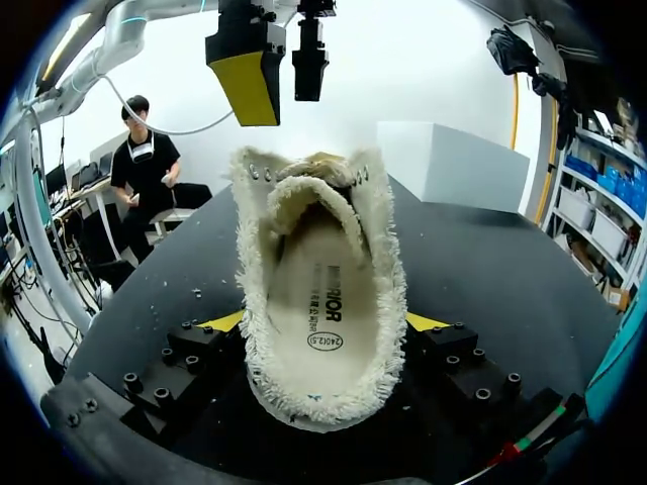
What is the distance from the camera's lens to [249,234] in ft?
0.324

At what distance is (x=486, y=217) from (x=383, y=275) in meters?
0.352

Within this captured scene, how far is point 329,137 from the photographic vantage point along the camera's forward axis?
4.659ft

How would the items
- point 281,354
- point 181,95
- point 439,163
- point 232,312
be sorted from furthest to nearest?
point 181,95 → point 439,163 → point 232,312 → point 281,354

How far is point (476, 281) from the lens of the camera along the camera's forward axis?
0.538ft

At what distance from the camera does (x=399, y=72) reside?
111.3cm

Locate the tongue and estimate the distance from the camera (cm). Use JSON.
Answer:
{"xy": [309, 197], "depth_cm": 12.6}

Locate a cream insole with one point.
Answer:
[325, 302]

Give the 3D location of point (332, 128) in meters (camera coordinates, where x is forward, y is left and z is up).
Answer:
(1.386, -0.052, 0.795)

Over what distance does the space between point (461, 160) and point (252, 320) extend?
0.386 meters

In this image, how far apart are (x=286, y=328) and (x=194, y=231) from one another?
0.658 feet

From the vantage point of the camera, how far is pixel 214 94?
1.149 meters

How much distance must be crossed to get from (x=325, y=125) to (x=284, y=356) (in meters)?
1.554

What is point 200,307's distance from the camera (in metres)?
0.132

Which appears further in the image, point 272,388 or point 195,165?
point 195,165

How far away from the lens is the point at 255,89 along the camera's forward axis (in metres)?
0.068

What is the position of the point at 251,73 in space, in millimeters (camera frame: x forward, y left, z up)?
(60, 28, 64)

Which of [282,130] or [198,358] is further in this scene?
[282,130]

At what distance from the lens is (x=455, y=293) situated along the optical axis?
0.153 meters
